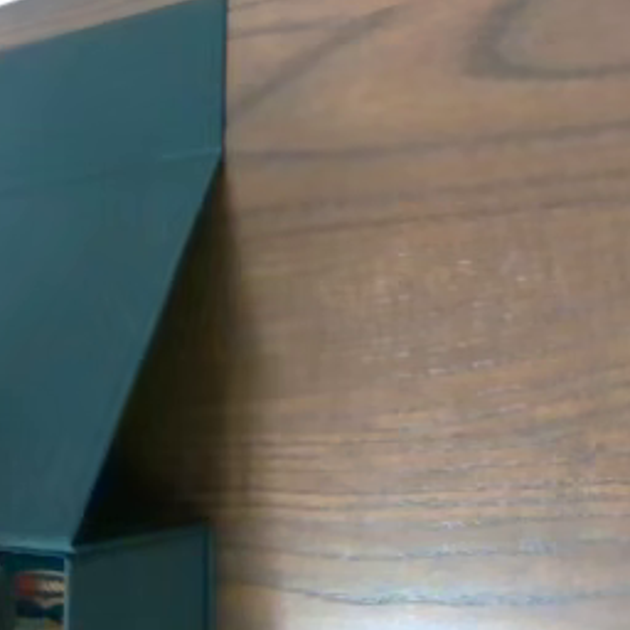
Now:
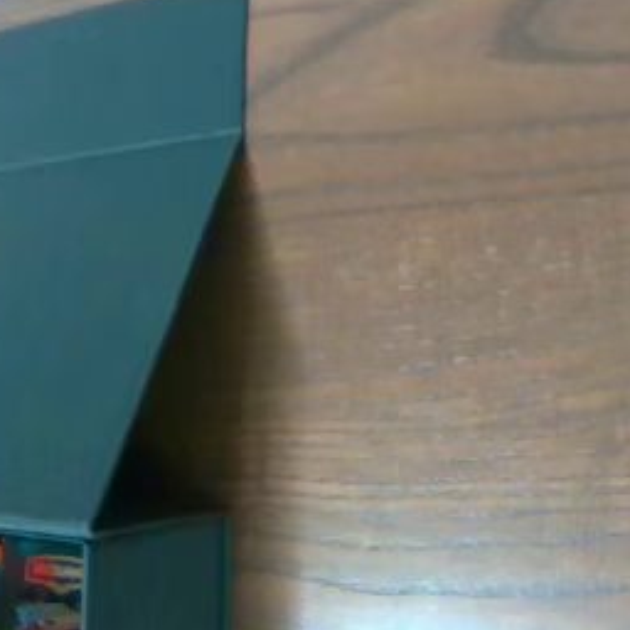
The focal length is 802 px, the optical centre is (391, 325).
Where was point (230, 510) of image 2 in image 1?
[211, 522]
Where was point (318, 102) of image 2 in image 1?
[295, 120]
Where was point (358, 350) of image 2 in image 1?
[336, 363]
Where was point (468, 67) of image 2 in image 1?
[440, 84]
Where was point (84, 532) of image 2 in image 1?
[66, 547]
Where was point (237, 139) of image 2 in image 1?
[217, 157]
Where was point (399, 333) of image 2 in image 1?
[377, 346]
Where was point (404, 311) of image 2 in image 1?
[381, 324]
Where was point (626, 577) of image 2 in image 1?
[600, 583]
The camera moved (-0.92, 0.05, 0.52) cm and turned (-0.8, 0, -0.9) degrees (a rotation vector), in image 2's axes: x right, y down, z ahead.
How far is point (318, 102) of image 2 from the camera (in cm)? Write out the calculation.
Same point in image 1: (295, 120)
Lens distortion: small
Without the rotation = (295, 120) rotated by (0.8, 0, 0.9) degrees = (298, 107)
Shift in x = 298 - 318 = -20 px
Pixels from centre = 298 - 391 = -93 px
Depth = (focal length * move right - pixels from centre * move ahead) / shift = (802 * (-0.92) - (-93) * 0.52) / (-20) = (-737.84 - (-48.36)) / (-20) = -689.48 / (-20) = 34.5 cm
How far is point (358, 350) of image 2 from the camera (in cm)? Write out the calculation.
Same point in image 1: (336, 363)
Lens distortion: small
Without the rotation = (336, 363) rotated by (0.8, 0, 0.9) degrees = (336, 351)
Shift in x = 336 - 358 = -22 px
Pixels from centre = 336 - 391 = -55 px
Depth = (focal length * move right - pixels from centre * move ahead) / shift = (802 * (-0.92) - (-55) * 0.52) / (-22) = (-737.84 - (-28.6)) / (-22) = -709.24 / (-22) = 32.2 cm
